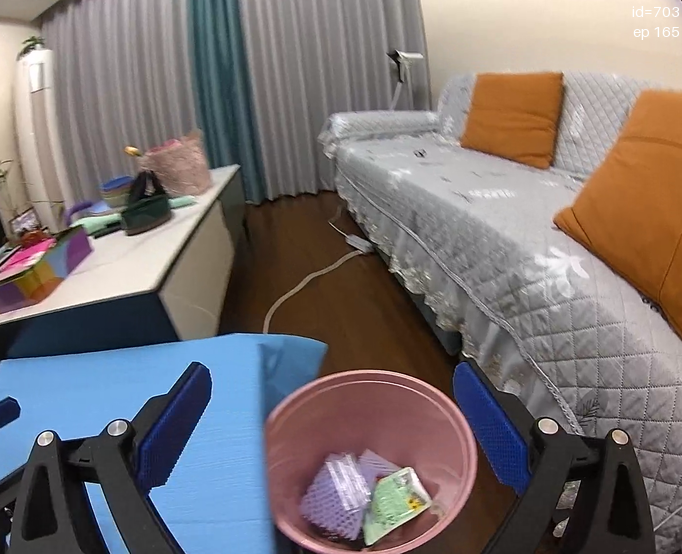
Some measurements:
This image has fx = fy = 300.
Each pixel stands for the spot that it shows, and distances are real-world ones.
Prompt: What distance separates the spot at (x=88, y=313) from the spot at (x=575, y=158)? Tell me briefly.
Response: Around 136.1 cm, point to point.

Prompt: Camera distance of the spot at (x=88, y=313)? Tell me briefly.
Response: Estimated at 35.2 cm.

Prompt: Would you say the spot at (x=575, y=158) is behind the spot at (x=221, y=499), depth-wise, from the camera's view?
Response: yes

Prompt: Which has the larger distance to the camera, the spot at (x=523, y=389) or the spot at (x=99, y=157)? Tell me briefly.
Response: The spot at (x=99, y=157) is further away.

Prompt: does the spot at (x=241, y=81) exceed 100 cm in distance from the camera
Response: yes

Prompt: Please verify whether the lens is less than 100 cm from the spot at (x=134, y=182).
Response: yes

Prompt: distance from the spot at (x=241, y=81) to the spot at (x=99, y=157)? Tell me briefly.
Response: ~123.7 cm

